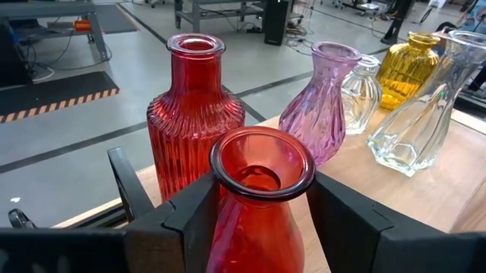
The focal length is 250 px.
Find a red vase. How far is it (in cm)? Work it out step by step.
Pixel: (196, 111)
Endpoints: (147, 121), (241, 104)
Size in the image = sqrt((241 - 147)^2 + (121 - 104)^2) = 96 px
Real size: about 5.6 cm
Depth = focal length * real size / size in the image = 250 * 5.6 / 96 = 14.6 cm
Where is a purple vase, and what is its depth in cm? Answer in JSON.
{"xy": [313, 114], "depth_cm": 20.0}
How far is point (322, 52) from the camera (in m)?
0.176
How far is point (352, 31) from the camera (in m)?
3.878
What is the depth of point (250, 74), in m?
2.594
